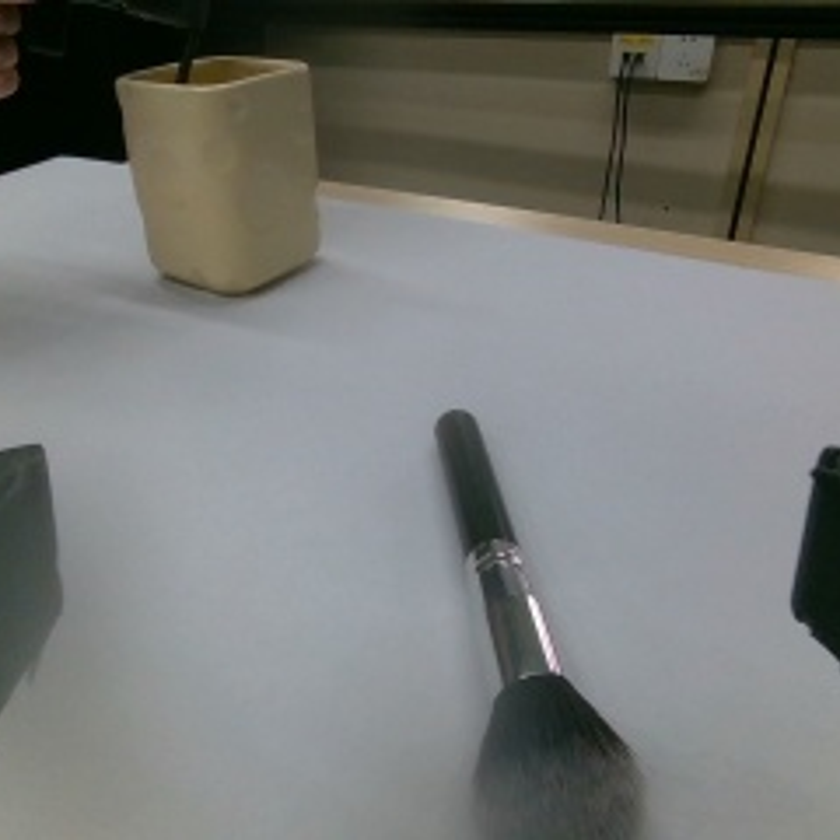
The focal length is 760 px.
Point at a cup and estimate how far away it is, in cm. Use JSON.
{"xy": [218, 131], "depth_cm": 36.2}
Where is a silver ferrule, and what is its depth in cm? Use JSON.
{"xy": [512, 610], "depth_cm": 19.7}
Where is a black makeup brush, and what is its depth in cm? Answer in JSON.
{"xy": [554, 768], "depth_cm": 15.1}
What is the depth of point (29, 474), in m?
0.083
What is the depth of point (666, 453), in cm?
27.9
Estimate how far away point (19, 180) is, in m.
0.650
